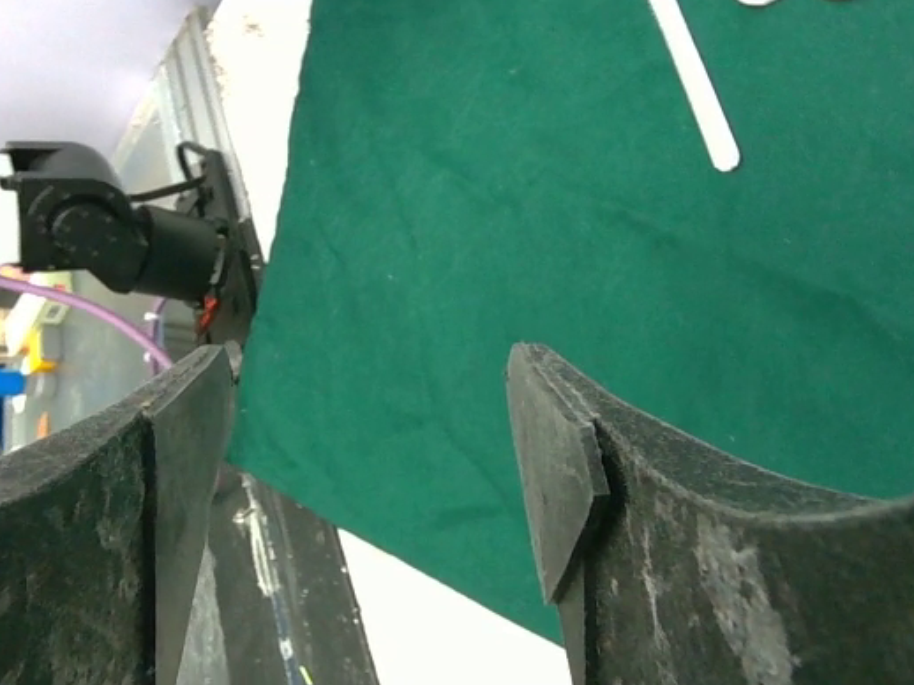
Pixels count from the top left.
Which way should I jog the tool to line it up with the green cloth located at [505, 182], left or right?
right
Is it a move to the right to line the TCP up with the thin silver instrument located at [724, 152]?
yes
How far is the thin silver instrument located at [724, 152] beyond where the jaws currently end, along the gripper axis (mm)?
101
